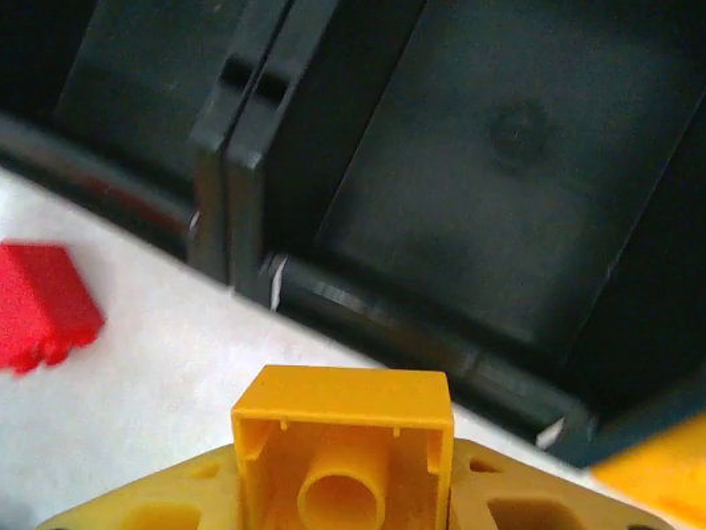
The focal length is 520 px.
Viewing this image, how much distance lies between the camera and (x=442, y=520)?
6.6 centimetres

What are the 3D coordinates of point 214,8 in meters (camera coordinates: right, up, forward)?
(-0.054, 0.100, 0.202)

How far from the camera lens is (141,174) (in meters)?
0.169

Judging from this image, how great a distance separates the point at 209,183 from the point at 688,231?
131 millimetres

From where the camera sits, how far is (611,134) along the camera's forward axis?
0.593 ft

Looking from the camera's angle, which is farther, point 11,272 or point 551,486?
point 11,272

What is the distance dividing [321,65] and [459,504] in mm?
101

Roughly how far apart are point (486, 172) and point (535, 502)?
0.448 ft

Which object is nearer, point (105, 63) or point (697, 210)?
point (697, 210)

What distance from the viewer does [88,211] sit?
0.176 m

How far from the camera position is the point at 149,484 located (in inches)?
2.87

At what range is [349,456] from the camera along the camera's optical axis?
0.074m

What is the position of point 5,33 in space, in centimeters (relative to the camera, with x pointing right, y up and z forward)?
(-11.9, 7.9, 17.5)

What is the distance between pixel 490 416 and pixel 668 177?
9.9 cm

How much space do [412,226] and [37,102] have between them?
0.154 m

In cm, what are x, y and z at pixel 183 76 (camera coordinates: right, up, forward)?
(-6.6, 7.4, 20.3)

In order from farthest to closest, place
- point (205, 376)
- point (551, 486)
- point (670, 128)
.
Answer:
point (205, 376) → point (670, 128) → point (551, 486)

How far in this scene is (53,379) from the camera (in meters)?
0.213

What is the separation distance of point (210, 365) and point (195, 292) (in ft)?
0.096

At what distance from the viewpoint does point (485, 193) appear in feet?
0.614

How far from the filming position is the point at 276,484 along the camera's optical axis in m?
0.077

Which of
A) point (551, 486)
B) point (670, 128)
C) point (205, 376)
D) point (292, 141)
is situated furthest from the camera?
point (205, 376)
